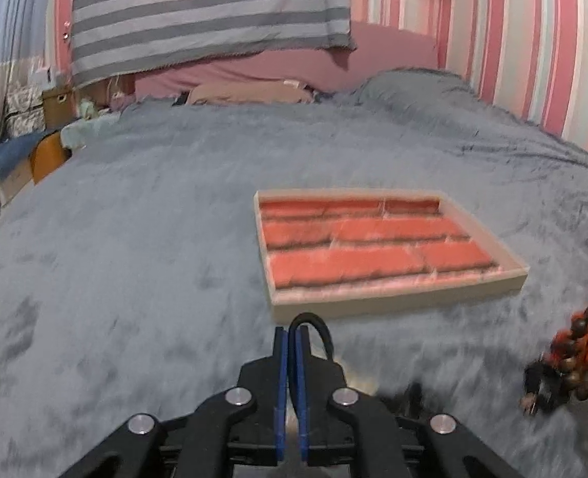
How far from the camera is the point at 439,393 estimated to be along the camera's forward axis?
22.1 centimetres

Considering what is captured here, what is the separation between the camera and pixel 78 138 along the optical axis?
4.825 ft

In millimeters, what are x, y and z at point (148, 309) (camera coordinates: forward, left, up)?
(294, 149, -71)

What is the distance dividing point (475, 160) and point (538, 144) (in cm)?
22.3

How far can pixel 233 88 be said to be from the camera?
159.8 cm

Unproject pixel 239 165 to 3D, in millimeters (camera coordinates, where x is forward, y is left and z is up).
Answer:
(667, 117, 159)

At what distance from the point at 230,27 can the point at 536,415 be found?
2.014 m

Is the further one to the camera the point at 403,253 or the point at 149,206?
the point at 149,206

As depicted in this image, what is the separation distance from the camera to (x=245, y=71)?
168.1cm

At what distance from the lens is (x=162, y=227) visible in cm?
43.3

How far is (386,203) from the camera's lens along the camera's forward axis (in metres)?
0.513

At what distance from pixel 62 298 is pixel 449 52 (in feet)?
7.789

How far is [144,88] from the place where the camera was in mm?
1609

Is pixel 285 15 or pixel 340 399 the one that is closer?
pixel 340 399

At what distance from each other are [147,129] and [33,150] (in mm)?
1051

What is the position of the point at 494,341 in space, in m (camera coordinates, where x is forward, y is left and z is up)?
(0.269, -0.210, -0.104)

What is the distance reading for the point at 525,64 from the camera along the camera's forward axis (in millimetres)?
1114

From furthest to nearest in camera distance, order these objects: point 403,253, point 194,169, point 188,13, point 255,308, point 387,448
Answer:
point 188,13, point 194,169, point 403,253, point 255,308, point 387,448

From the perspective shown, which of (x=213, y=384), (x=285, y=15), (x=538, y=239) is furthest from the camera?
(x=285, y=15)

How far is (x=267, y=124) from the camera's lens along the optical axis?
1.036m

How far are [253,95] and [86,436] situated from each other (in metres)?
1.657

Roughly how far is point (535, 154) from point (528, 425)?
0.793m

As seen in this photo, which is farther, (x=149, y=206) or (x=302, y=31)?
(x=302, y=31)
